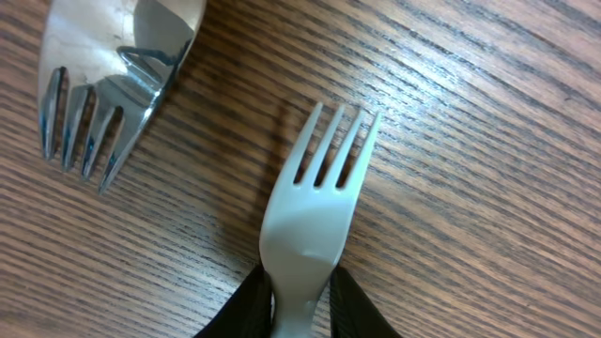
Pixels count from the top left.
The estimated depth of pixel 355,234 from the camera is 3.6 inches.
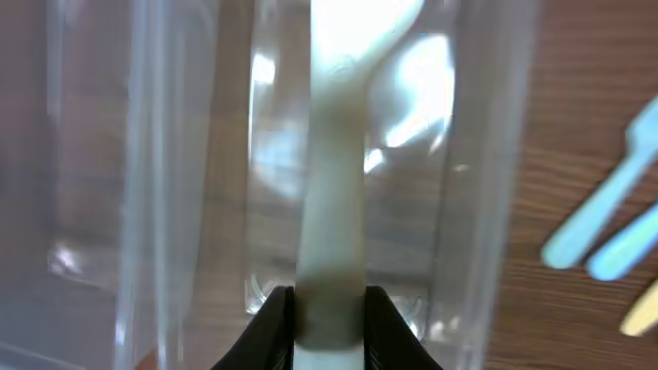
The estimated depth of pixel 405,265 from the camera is 10.6 inches.
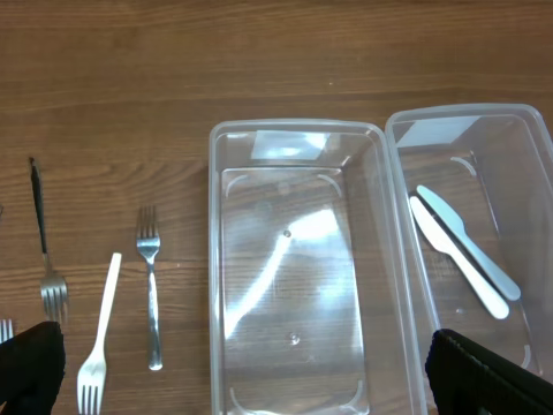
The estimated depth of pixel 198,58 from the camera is 20.1 inches.
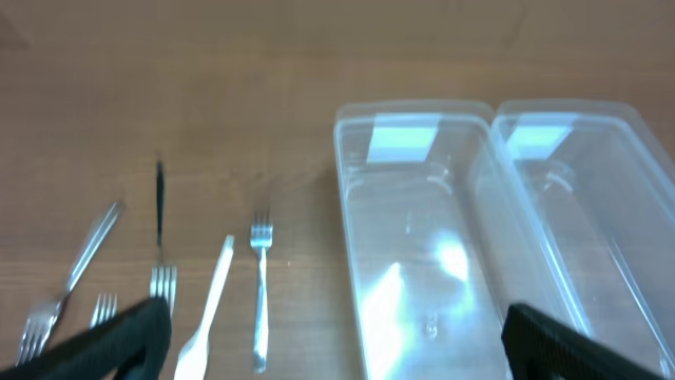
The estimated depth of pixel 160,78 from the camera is 21.2 inches.
